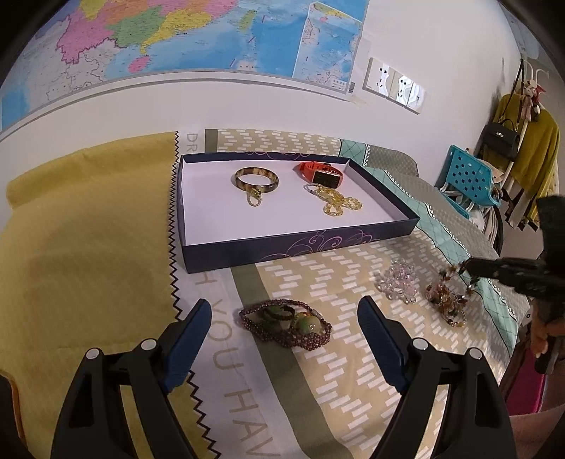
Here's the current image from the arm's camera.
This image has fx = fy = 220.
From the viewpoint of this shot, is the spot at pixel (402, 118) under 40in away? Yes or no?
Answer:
yes
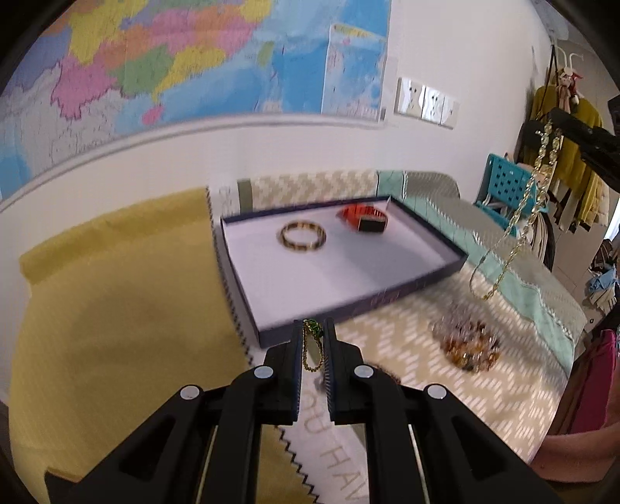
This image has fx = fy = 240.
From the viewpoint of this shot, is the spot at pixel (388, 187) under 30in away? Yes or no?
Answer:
yes
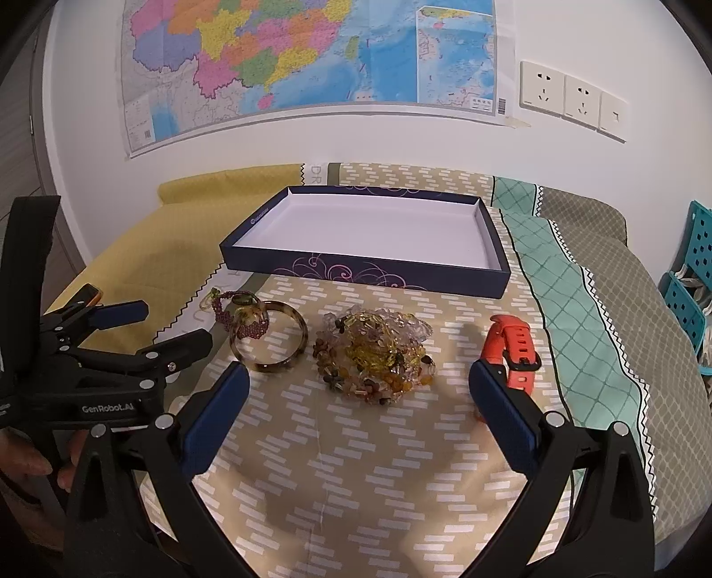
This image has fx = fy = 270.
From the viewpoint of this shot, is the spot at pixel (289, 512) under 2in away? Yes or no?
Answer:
no
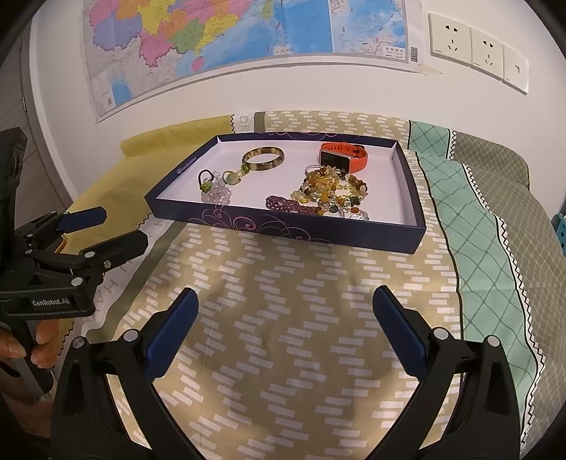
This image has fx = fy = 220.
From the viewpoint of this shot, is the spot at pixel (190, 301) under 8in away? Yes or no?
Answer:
yes
